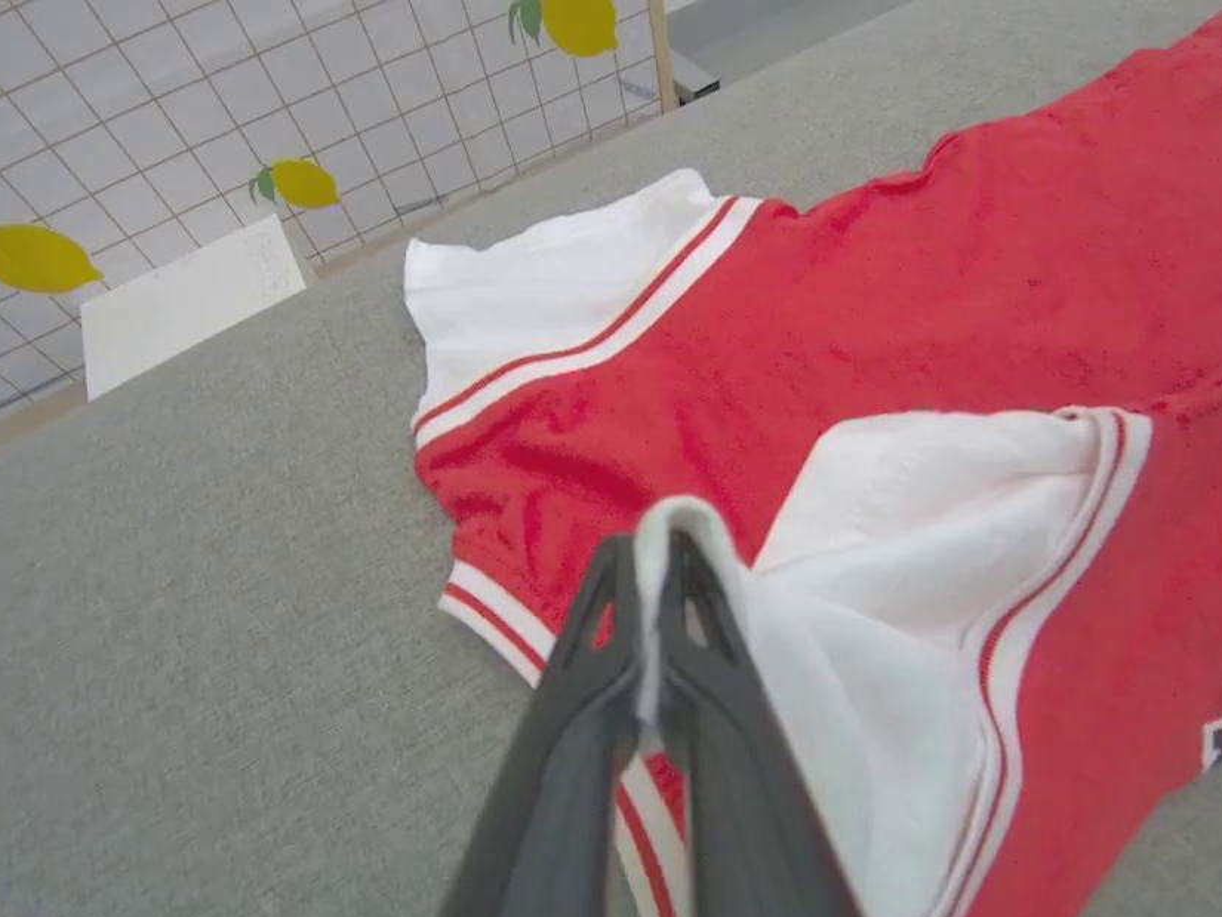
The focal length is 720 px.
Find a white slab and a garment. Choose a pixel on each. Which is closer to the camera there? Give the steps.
White slab: at (228, 279), depth ≈ 69.6 cm
Garment: at (741, 353), depth ≈ 24.3 cm
Compare the depths: 24.3 < 69.6
Closer to the camera: garment
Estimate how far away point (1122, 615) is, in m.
0.178
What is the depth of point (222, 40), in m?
0.607
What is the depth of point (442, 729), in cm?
19.9
